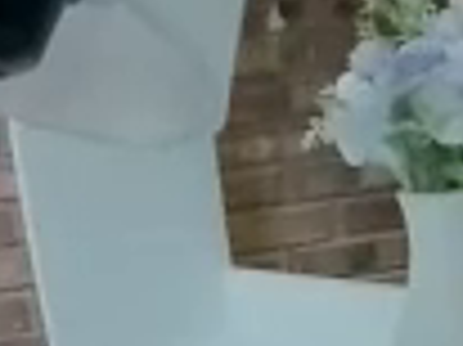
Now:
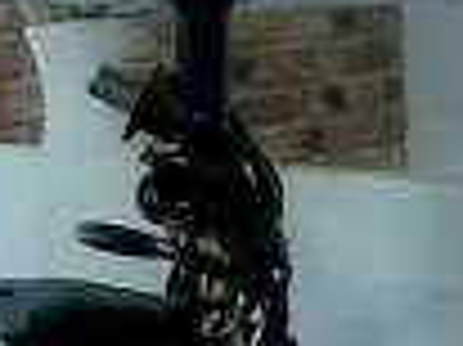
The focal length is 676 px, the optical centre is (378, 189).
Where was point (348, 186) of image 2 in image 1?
out of view
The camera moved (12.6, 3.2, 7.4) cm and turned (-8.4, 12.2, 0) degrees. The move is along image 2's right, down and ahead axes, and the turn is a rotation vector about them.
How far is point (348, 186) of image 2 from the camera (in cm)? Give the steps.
In image 1: out of view, so can't triangulate
Estimated depth ~ 46.5 cm
